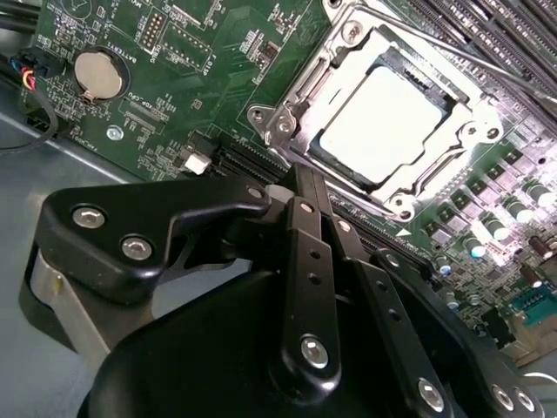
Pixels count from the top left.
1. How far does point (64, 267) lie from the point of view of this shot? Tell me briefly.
7.0 centimeters, roughly.
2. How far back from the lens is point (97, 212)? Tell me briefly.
7.5 centimeters from the camera.
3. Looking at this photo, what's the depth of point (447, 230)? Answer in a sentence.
Its depth is about 18.5 centimeters.
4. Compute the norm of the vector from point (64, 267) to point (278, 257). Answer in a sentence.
It's about 5.1 centimeters.
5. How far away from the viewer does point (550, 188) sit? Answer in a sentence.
Point (550, 188) sits about 17.3 centimeters away.
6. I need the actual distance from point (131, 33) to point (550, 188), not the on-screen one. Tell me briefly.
21.1 centimeters
